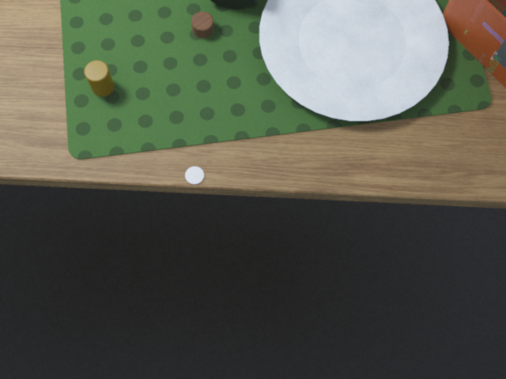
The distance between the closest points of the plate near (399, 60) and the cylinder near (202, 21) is 6.5 centimeters.
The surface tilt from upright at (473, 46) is 0 degrees.
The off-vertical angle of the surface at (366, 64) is 90 degrees.
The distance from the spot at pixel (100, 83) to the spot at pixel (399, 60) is 41.4 centimeters.
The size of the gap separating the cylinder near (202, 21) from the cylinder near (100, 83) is 13.4 centimeters.
